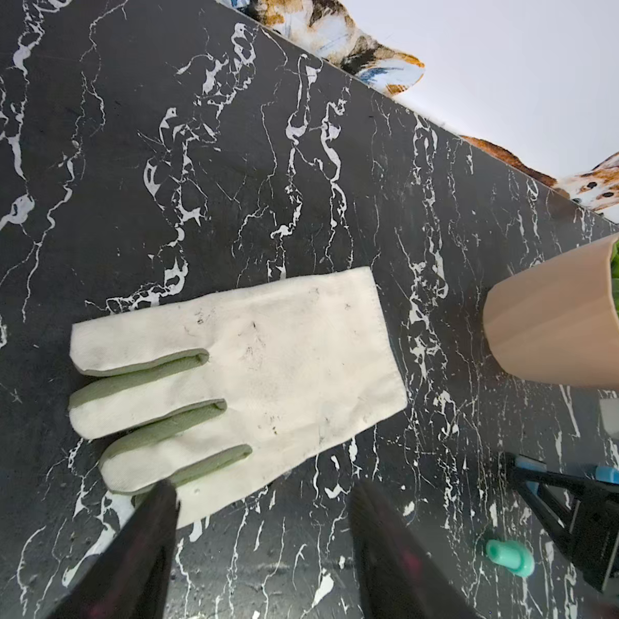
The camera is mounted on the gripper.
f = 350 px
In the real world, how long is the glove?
I'd guess 0.256 metres.
